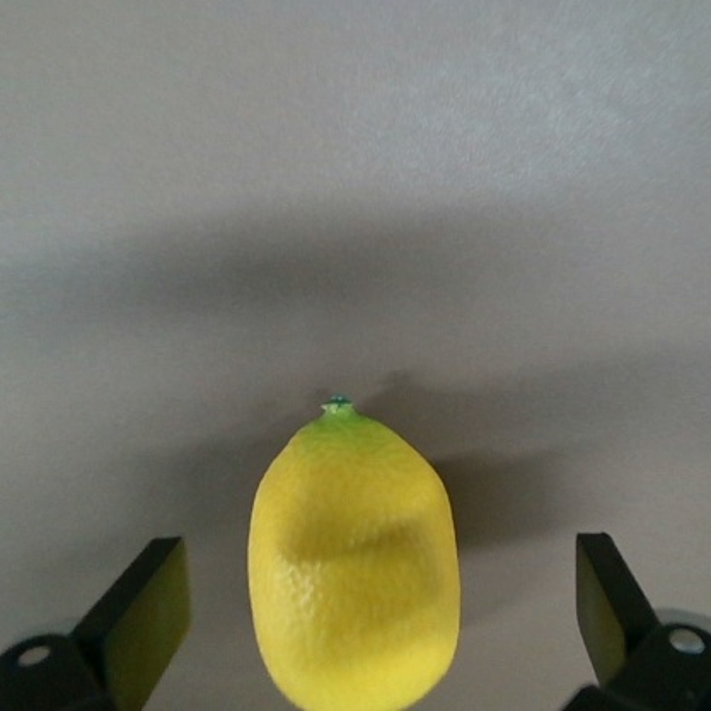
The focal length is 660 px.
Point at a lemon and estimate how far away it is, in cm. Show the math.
Pixel: (352, 548)
Edge pixels: (249, 554), (456, 554)
Apparent size = 456 − 249 = 207 px
Real size ≈ 5.5 cm
Depth = focal length × real size / apparent size = 660 × 5.5 / 207 = 17.5 cm
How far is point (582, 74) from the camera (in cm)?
18.7
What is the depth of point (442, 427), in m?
0.207
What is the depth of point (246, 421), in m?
0.207
